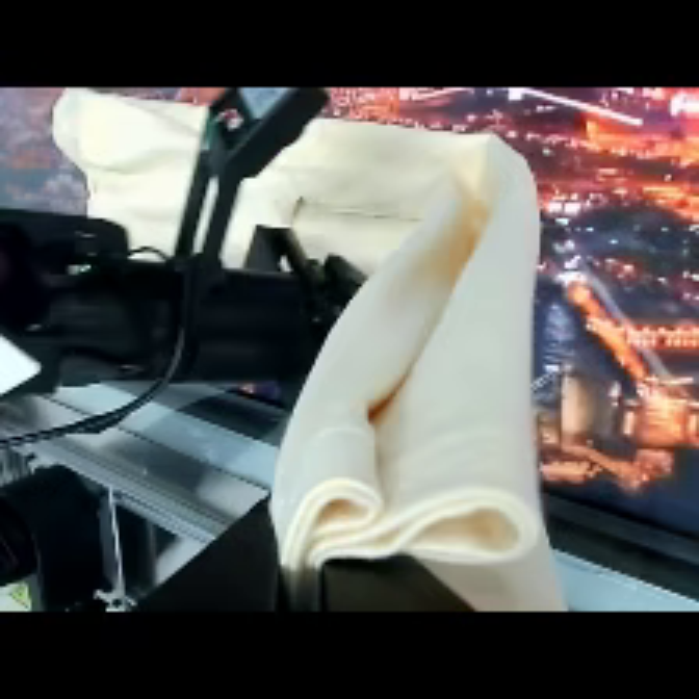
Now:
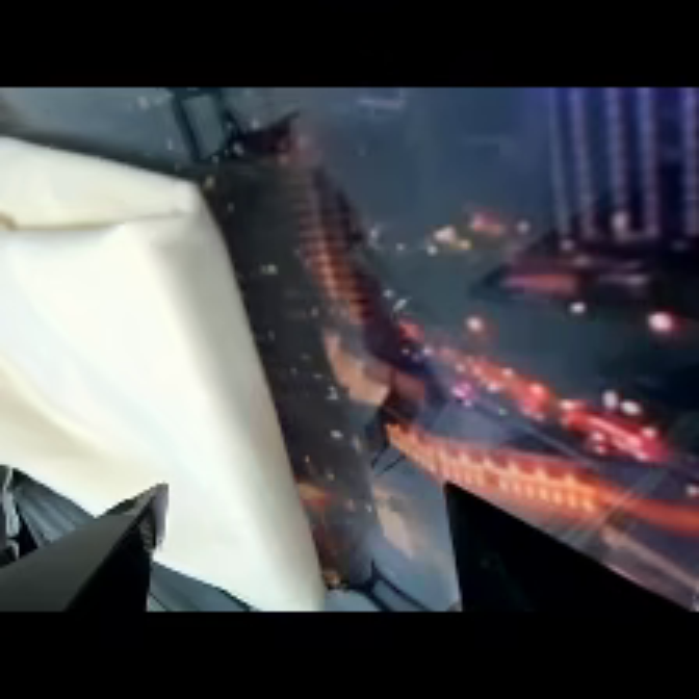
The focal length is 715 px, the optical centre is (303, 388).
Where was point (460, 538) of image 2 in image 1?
on the gripper
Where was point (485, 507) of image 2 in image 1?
on the gripper
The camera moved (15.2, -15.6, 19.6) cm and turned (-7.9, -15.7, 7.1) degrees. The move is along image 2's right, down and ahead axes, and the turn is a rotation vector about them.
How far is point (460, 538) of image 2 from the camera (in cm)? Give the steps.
Match in image 1: it moves with the camera, so can't triangulate
Estimated depth: about 18.1 cm
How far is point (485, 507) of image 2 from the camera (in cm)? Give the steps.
Match in image 1: it moves with the camera, so can't triangulate
Estimated depth: about 17.6 cm
